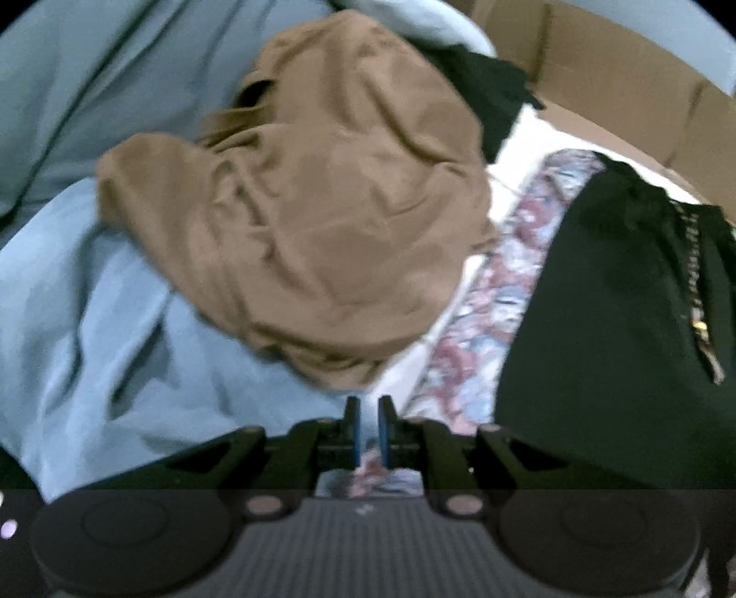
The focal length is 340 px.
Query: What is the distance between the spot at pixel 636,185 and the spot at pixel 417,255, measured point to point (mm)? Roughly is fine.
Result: 335
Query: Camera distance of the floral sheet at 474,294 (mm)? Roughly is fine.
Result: 276
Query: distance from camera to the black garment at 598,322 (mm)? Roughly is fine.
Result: 249
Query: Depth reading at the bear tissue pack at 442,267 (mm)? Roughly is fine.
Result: bear tissue pack not found
